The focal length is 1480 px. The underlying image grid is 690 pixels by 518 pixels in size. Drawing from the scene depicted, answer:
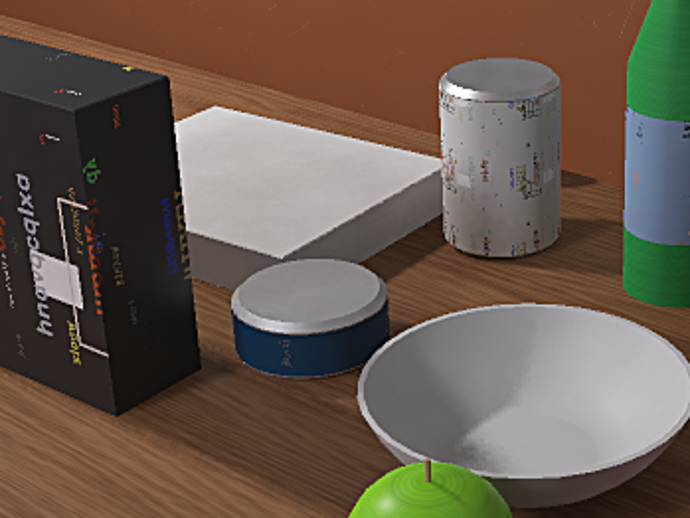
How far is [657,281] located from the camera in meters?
0.837

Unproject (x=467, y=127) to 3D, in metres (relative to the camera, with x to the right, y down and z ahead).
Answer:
(0.073, -0.078, 0.876)

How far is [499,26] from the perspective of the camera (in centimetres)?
128.1

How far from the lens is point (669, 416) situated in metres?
0.688

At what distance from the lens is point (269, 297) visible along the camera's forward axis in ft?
2.648

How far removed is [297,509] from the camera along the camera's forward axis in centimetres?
68.9

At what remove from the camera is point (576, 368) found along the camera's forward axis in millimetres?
749

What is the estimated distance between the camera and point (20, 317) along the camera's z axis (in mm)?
797

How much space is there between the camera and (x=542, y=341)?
0.759 m

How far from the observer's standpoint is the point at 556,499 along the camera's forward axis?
63.9 cm

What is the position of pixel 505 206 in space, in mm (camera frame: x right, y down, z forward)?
(97, -32, 891)
